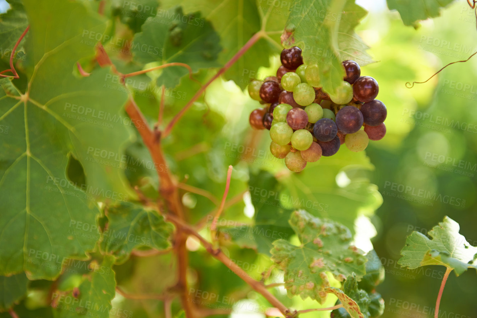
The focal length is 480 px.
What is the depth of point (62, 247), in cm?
29.7
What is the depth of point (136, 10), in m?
0.385
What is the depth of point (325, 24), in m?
0.279
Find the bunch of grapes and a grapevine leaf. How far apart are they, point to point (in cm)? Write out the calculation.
Bunch of grapes: pixel (315, 111), depth ≈ 30.2 cm
Grapevine leaf: pixel (469, 255), depth ≈ 30.1 cm
Difference in the image plane ≈ 13.3 cm
Depth difference = 30.2 − 30.1 = 0.1 cm
Total distance = √(difference in the image plane² + depth difference²) = √(13.3² + 0.1²) = 13.3 cm
